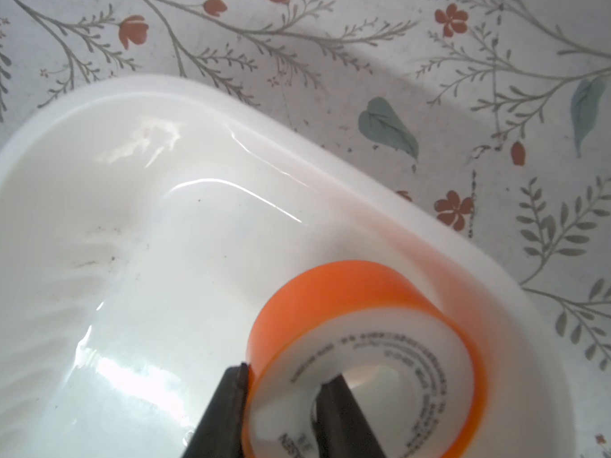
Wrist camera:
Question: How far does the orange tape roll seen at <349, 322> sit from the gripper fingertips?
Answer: ~3.8cm

